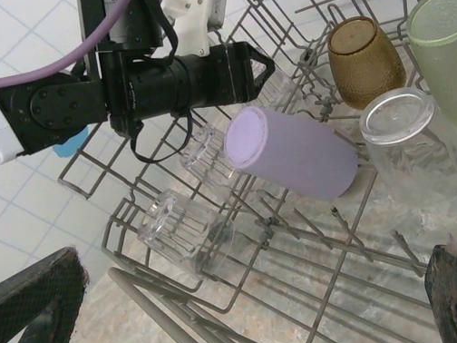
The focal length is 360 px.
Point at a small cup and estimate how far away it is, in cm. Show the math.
Position in the image: (366, 65)
Opposite edges: (332, 75), (392, 45)
Size in the image = √((392 - 332)² + (75 - 45)²) = 67 px
Real size ≈ 6.4 cm
Depth = focal length × real size / size in the image = 360 × 6.4 / 67 = 34.4 cm
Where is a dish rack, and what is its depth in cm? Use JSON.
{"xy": [363, 286], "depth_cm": 33.6}
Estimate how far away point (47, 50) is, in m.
0.692
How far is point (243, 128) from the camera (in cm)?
33.2
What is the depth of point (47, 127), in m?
0.287
